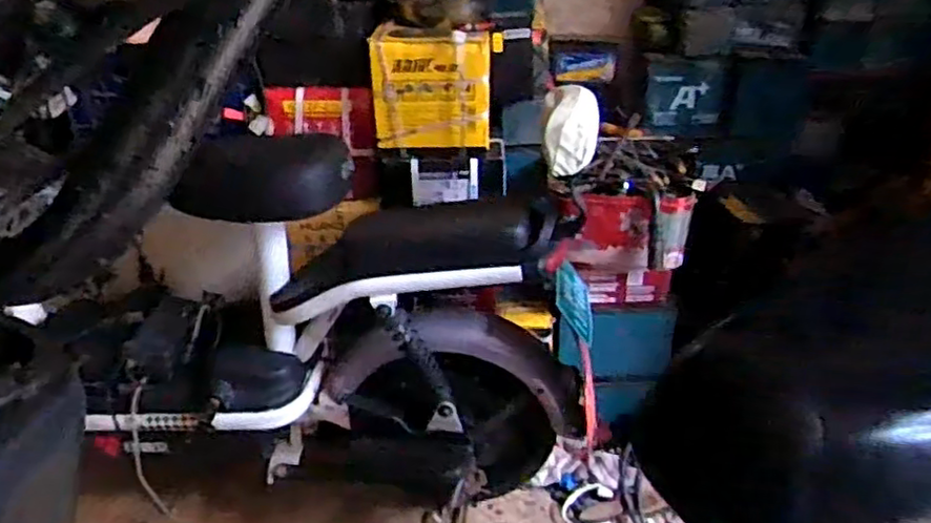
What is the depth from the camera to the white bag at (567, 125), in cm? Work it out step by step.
Opposite edges: (573, 84), (569, 176)
Real size across the line of sight ≈ 12.7 cm
Apparent size = √((573 - 569)² + (176 - 84)²) = 92 px
Focal length ≈ 700 px
Distance = focal length × real size / apparent size = 700 × 12.7 / 92 = 96.6 cm
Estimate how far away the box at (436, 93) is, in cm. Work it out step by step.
Opposite edges: (428, 31), (428, 148)
Real size across the line of sight ≈ 20.4 cm
Apparent size = 148 - 31 = 117 px
Distance = focal length × real size / apparent size = 700 × 20.4 / 117 = 122.1 cm
